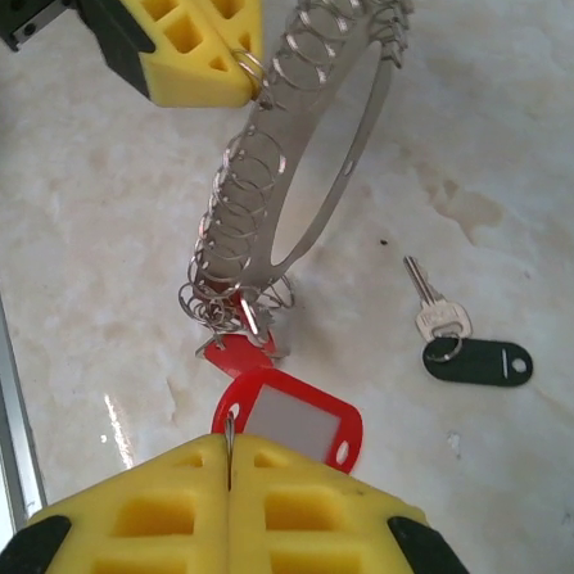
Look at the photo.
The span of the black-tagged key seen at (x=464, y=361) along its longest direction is 5 cm.
